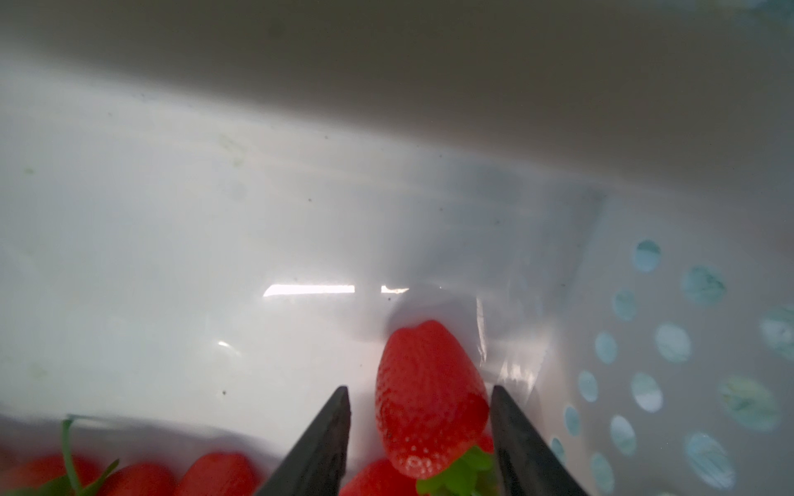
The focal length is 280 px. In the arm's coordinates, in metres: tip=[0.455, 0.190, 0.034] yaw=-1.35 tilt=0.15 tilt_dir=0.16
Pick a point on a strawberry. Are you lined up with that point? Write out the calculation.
Strawberry: pixel (431, 400)
Spot straight below the gripper: (410, 402)
Offset right in the picture: about 0.006 m
Offset up in the picture: about 0.010 m
Picture right, in the arm's axes = (cos(yaw), sin(yaw)) = (cos(-1.35), sin(-1.35)) = (0.219, -0.976)
Picture up, in the arm's axes = (-sin(yaw), cos(yaw)) = (0.976, 0.219)
Move = offset right * picture right + offset up * picture up = 0.006 * (0.219, -0.976) + 0.010 * (0.976, 0.219) = (0.011, -0.004) m
Goal = tip + move = (0.455, 0.190) + (0.011, -0.004) = (0.466, 0.186) m
Length of the move = sqrt(0.011^2 + (-0.004)^2) = 0.012 m
Lined up (within 0.02 m)? 0.012 < 0.02, so yes
